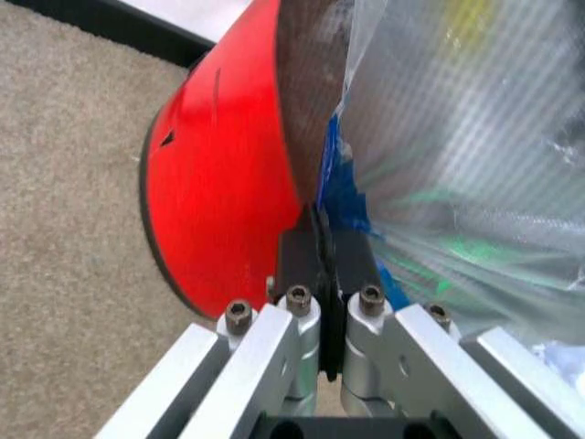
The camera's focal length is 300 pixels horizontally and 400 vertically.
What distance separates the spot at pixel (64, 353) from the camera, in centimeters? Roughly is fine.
Roughly 28 cm from the viewpoint.

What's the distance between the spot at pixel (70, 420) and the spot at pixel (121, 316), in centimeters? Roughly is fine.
Around 8 cm, point to point.

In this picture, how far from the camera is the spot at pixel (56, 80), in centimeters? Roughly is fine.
The spot at pixel (56, 80) sits about 35 cm away.

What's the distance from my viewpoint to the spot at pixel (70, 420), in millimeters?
I'd estimate 269 mm.

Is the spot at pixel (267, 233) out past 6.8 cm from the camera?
Yep

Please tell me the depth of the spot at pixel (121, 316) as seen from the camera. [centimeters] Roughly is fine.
About 32 cm.

